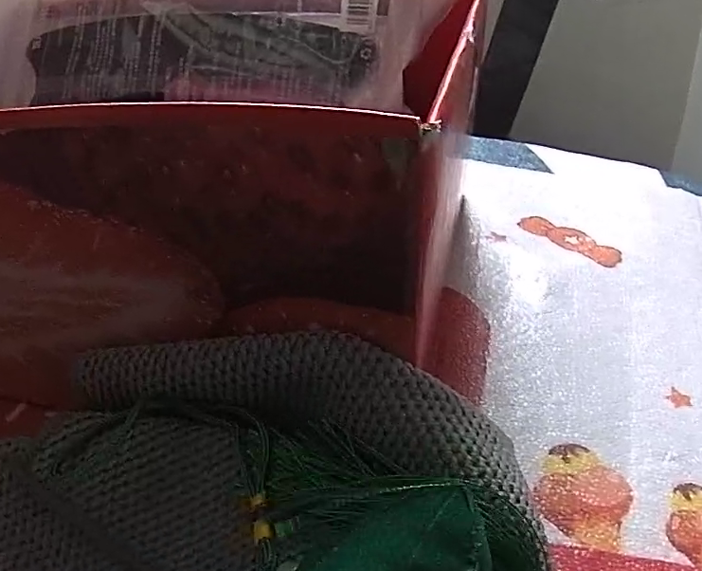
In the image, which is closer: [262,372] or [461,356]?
[262,372]

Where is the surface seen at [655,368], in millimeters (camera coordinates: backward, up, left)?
(-290, -32, -134)

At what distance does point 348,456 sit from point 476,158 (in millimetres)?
321

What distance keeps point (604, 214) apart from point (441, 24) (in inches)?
5.86

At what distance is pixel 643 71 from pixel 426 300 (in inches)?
40.66

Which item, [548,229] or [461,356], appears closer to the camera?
[461,356]

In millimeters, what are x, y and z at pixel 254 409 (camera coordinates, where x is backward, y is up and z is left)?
(-217, -38, 30)

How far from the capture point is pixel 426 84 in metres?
0.354

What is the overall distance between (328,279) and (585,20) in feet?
3.353

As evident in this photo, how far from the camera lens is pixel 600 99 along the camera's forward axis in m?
1.111

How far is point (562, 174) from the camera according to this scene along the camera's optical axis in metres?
0.453

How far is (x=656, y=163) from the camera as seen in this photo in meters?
1.142

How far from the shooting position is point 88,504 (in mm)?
201

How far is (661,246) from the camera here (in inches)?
14.88

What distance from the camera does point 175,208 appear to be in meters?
0.200

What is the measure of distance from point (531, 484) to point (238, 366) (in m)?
0.111

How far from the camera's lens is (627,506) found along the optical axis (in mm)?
230

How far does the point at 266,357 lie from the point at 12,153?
4.04 inches

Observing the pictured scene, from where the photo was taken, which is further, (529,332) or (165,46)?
(165,46)

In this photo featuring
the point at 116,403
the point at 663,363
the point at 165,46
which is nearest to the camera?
the point at 116,403

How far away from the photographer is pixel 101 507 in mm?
201

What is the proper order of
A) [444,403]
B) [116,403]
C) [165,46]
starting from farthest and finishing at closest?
[165,46] > [116,403] > [444,403]

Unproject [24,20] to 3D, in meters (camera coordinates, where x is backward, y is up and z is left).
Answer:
(-0.391, 0.176, 0.200)
